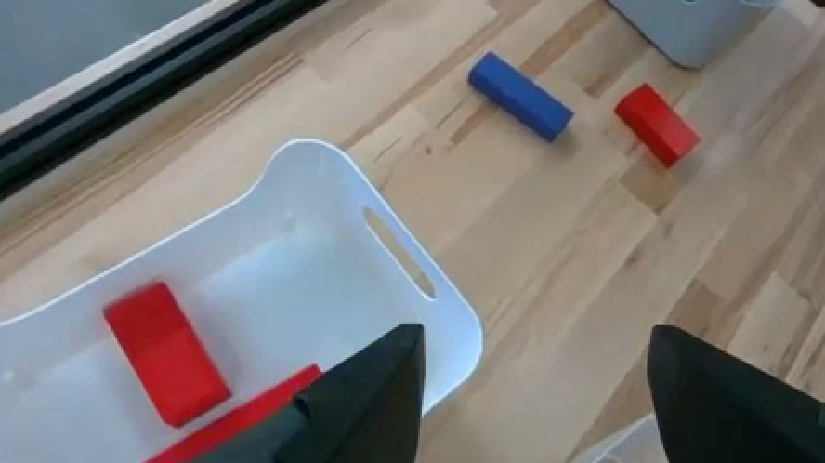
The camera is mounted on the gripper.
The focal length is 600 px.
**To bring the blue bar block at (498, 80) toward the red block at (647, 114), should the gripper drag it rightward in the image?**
Yes

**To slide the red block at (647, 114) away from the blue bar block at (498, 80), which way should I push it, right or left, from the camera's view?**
Right

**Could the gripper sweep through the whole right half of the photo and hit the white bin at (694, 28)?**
Yes

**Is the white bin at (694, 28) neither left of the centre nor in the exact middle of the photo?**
Yes

